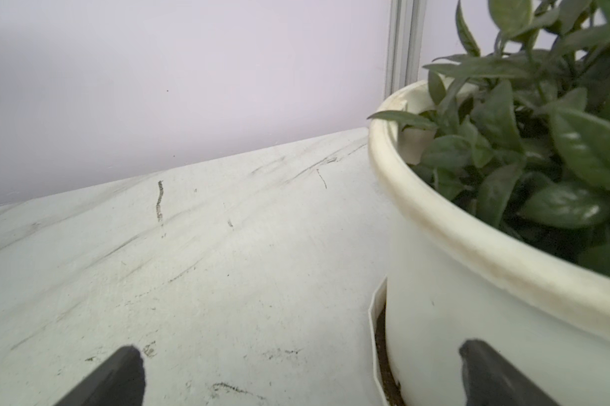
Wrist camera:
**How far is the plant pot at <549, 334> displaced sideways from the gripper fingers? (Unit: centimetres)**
To line the gripper up with the plant pot at <549, 334>, it needs to move 6.8 cm to the right.

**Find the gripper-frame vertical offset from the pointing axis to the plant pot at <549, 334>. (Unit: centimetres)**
On the wrist cam picture, the plant pot at <549, 334> is away from where the fingers aim, vertically, by 1.0 cm up.

